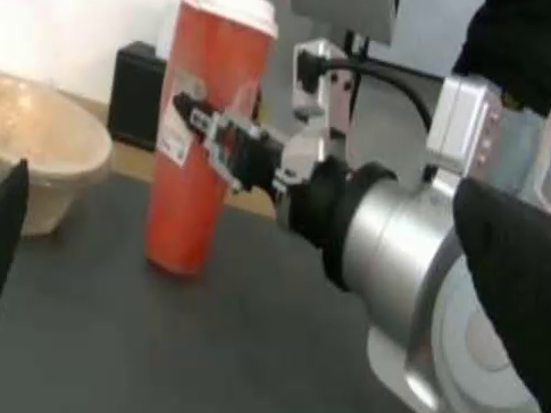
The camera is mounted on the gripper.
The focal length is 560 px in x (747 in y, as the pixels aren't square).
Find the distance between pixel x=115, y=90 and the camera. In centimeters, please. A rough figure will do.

72 cm

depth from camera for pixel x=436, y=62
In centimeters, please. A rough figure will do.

292 cm

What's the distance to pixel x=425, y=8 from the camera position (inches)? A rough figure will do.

112 in

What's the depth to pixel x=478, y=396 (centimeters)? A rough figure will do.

31 cm

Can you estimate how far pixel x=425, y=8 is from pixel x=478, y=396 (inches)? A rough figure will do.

108 in

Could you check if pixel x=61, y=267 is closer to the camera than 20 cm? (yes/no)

no

